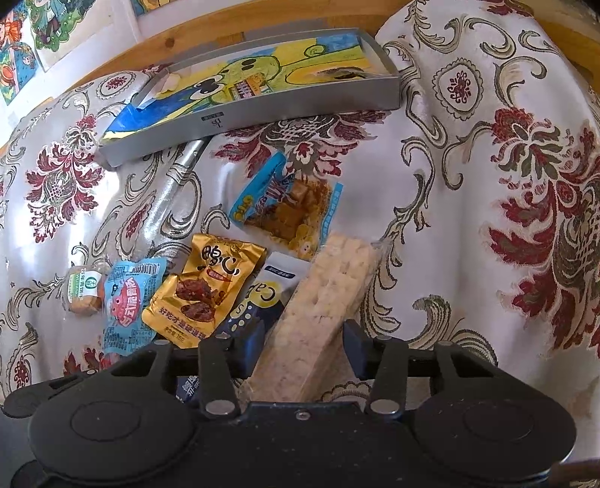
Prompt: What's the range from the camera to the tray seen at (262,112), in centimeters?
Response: 24.4 cm.

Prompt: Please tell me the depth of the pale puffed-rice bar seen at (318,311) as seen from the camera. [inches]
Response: 6.4 in.

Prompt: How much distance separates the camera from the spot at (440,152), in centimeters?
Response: 20.9 cm.

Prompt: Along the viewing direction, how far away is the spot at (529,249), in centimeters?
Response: 13.1 cm.

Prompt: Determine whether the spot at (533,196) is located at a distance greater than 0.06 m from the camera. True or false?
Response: True.

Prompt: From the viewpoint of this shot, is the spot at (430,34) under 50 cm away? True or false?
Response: True.

